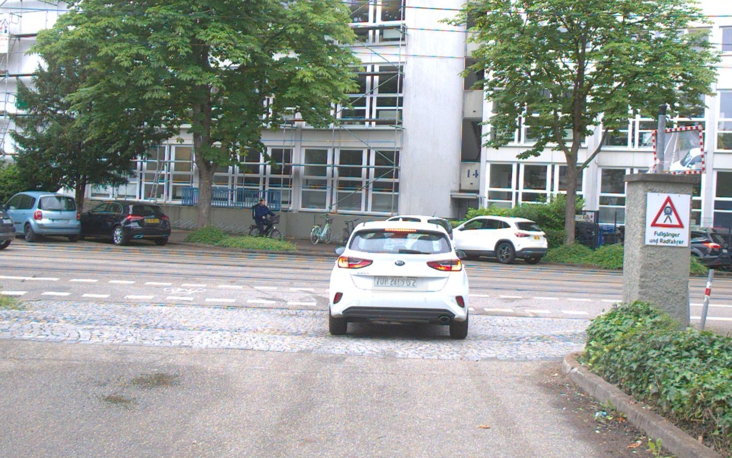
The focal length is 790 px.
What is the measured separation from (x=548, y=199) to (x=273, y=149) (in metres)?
14.1

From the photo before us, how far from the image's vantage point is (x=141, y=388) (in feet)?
21.4

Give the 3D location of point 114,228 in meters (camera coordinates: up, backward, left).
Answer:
(0.02, -26.40, 8.38)

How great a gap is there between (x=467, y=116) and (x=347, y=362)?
35490 millimetres

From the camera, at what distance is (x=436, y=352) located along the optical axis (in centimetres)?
896

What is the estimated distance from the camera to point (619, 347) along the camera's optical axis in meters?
6.59

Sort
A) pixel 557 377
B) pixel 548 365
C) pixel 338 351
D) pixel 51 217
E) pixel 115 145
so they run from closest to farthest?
1. pixel 557 377
2. pixel 548 365
3. pixel 338 351
4. pixel 51 217
5. pixel 115 145

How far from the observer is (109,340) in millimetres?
8722

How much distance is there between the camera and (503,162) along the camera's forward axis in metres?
40.8

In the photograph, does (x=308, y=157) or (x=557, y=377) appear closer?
(x=557, y=377)

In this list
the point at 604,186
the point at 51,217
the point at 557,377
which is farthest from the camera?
the point at 604,186

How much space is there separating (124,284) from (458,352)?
867 centimetres

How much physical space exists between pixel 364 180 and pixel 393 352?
2777 cm

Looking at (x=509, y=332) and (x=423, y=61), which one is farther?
(x=423, y=61)

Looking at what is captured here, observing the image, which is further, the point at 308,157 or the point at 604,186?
the point at 604,186

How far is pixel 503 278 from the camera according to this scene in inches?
778

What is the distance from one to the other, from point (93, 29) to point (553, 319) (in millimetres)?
17862

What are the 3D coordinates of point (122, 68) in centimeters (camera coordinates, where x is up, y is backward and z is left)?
(493, -2541, 787)

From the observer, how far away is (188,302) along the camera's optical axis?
44.6 feet

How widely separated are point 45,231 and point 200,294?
45.1ft

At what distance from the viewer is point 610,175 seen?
4271 centimetres

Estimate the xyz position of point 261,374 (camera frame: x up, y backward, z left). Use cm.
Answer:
(-126, -721, 95)

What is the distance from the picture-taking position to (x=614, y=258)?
27161mm
